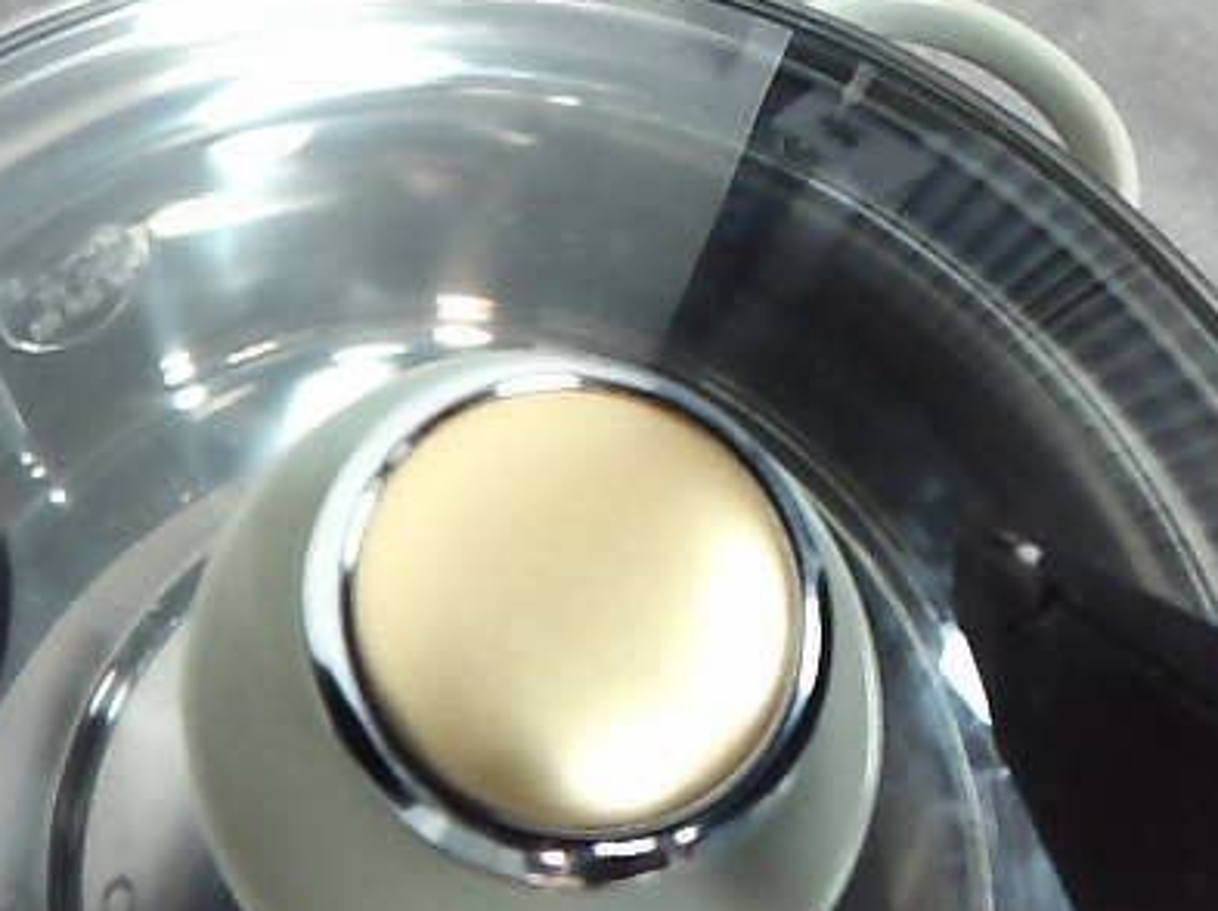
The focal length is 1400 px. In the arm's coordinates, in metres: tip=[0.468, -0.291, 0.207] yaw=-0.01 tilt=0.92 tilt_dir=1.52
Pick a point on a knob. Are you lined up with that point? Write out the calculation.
Knob: pixel (571, 621)
Where the gripper would land if lowered straight down: (484, 565)
Gap right in the picture ≈ 0.007 m
Gap up in the picture ≈ -0.008 m
Picture right, in the arm's axes = (cos(yaw), sin(yaw)) = (cos(-0.01), sin(-0.01)) = (1.000, -0.010)
Picture up, in the arm's axes = (-sin(yaw), cos(yaw)) = (0.010, 1.000)
Move = gap right * picture right + gap up * picture up = 0.007 * (1.000, -0.010) + (-0.008) * (0.010, 1.000) = (0.007, -0.008) m
New position = tip + move = (0.468, -0.291) + (0.007, -0.008) = (0.475, -0.299) m
Distance to move = sqrt(0.007^2 + (-0.008)^2) = 0.011 m
Lined up (within 0.02 m)? 0.011 < 0.02, so yes
